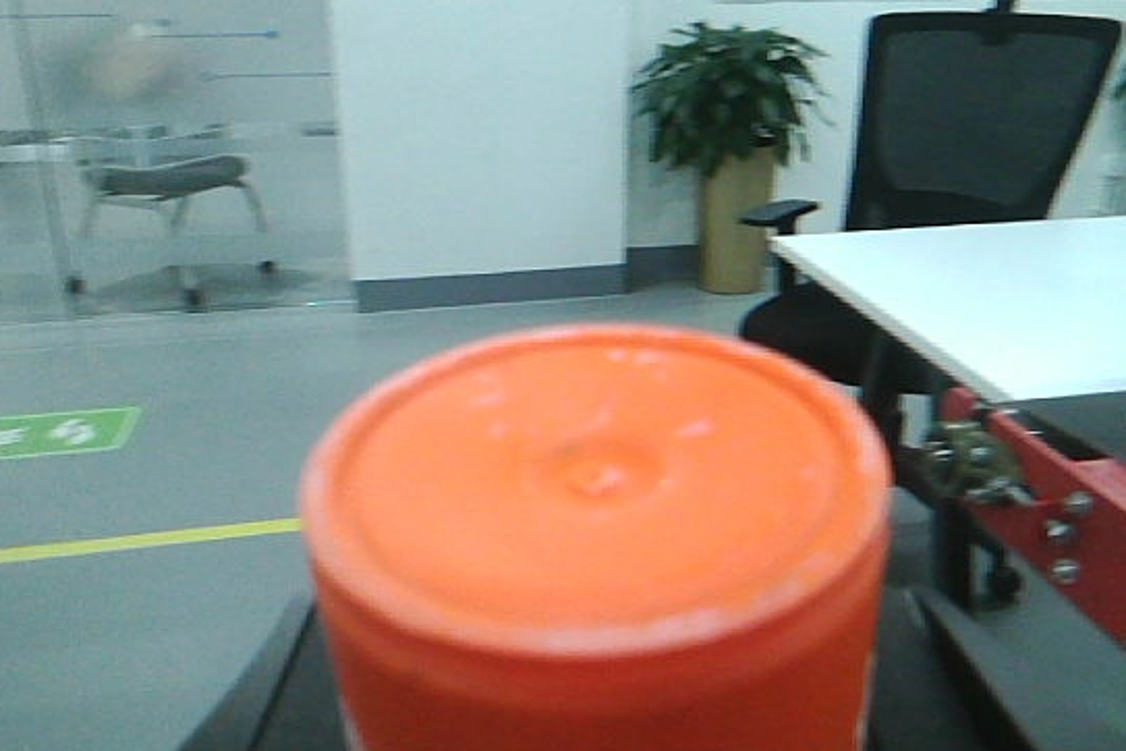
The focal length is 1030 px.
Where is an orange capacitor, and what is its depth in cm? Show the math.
Position in the image: (596, 542)
Edge pixels: (322, 617), (874, 617)
Size in the image = 874 - 322 = 552 px
Physical size ~ 4.2 cm
Distance from the camera = focal length * physical size / size in the image = 1030 * 4.2 / 552 = 7.8 cm
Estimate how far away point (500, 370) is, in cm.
9.5
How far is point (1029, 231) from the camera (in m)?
1.675
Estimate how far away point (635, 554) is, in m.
0.076
